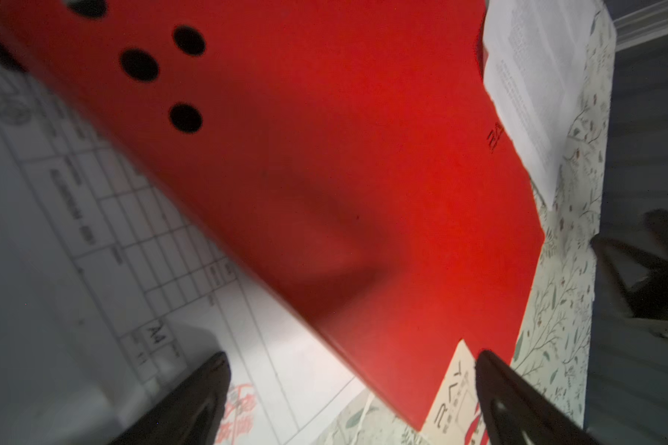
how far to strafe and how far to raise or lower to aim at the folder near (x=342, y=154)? 3mm to the left, 63mm up
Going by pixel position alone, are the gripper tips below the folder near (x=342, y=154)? yes
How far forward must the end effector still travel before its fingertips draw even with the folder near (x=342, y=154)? 50mm
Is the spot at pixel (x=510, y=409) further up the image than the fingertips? no
